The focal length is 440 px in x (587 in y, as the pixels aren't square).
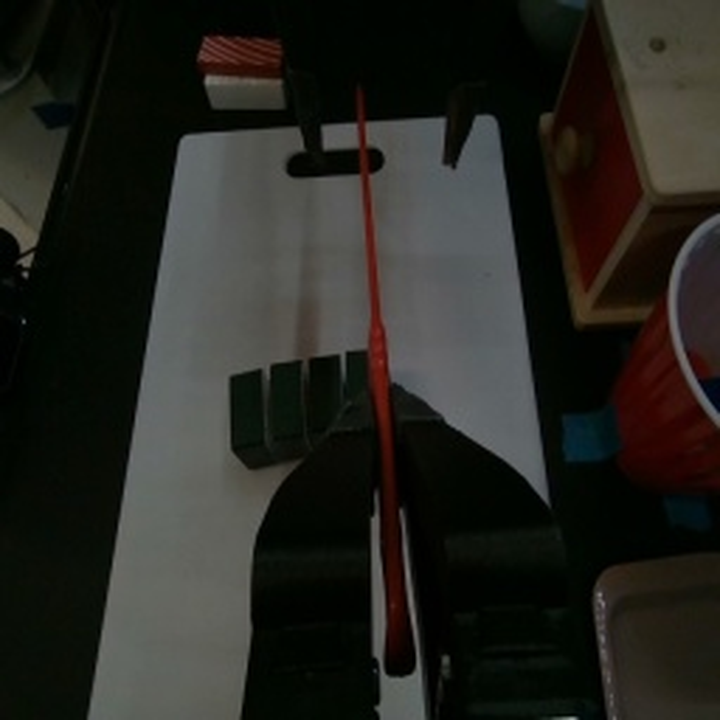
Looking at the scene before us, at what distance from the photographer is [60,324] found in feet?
1.04

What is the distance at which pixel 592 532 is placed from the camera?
0.25 meters

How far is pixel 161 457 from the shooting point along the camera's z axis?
0.916ft

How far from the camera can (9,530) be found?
0.27 metres

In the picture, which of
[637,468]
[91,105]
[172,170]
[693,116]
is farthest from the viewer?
[91,105]

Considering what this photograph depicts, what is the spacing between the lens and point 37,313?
0.32 meters

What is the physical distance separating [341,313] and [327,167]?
10.2 centimetres

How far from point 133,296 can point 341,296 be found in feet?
0.51

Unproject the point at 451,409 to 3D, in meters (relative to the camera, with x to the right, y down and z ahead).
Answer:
(0.056, 0.023, 0.280)

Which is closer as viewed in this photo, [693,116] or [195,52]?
[693,116]

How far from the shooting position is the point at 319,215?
33.5cm

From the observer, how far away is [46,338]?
31.3 centimetres

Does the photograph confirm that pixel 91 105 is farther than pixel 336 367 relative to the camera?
Yes

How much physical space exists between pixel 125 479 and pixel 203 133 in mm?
222

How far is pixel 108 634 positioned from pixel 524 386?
272mm

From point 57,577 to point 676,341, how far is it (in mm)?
339

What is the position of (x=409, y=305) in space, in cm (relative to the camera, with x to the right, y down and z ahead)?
(3.2, -2.9, 30.5)

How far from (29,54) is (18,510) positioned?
1.095ft

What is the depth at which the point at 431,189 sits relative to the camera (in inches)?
13.27

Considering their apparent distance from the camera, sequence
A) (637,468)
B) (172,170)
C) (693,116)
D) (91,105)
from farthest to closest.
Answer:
1. (91,105)
2. (172,170)
3. (637,468)
4. (693,116)

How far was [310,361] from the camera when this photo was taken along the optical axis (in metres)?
0.26

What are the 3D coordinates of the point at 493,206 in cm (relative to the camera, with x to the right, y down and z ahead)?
(9.8, -8.7, 32.9)
